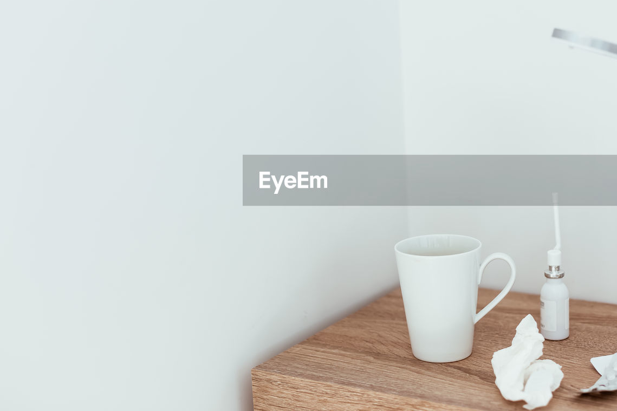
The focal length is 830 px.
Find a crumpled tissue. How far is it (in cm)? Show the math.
Location: (526, 368)
Opposite edges: (520, 321), (532, 409)
Size in the image = √((532 - 520)² + (409 - 321)²) = 89 px
Actual size ≈ 7.5 cm
Distance from the camera = focal length · actual size / size in the image = 830 · 7.5 / 89 = 69.9 cm
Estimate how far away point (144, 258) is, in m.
0.720
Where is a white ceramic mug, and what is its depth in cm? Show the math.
Location: (443, 293)
Opposite edges: (442, 362), (445, 235)
Size in the image = √((445 - 442)² + (362 - 235)²) = 127 px
Actual size ≈ 12.0 cm
Distance from the camera = focal length · actual size / size in the image = 830 · 12.0 / 127 = 78.4 cm
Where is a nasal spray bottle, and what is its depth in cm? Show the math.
Location: (554, 290)
Opposite edges: (553, 339), (556, 193)
Size in the image = √((556 - 553)² + (339 - 193)²) = 146 px
Actual size ≈ 14.5 cm
Distance from the camera = focal length · actual size / size in the image = 830 · 14.5 / 146 = 82.4 cm
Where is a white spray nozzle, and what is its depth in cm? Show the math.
Location: (557, 221)
Opposite edges: (555, 193), (558, 250)
Size in the image = √((558 - 555)² + (250 - 193)²) = 57 px
Actual size ≈ 5.9 cm
Distance from the camera = focal length · actual size / size in the image = 830 · 5.9 / 57 = 85.9 cm
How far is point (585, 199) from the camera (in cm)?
94.8
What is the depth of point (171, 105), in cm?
74.0
